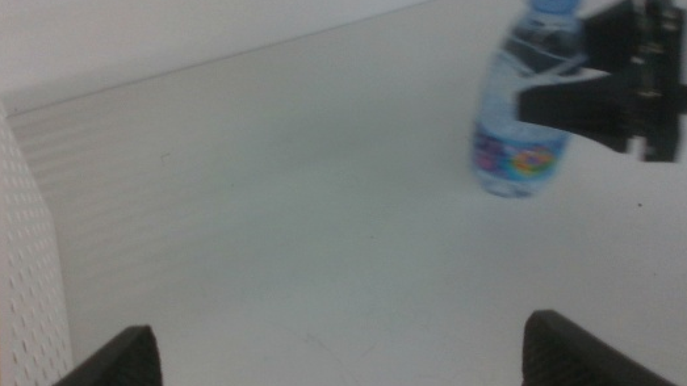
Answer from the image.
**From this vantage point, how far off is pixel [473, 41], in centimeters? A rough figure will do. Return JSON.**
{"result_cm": 66}

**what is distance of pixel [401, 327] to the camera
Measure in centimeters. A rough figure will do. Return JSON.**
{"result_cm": 42}

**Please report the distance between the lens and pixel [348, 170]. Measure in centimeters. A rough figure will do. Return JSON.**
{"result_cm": 53}

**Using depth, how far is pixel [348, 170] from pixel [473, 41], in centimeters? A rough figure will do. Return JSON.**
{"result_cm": 24}

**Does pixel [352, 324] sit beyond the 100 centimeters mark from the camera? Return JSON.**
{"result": false}

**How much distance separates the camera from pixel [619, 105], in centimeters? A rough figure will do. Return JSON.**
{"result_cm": 34}

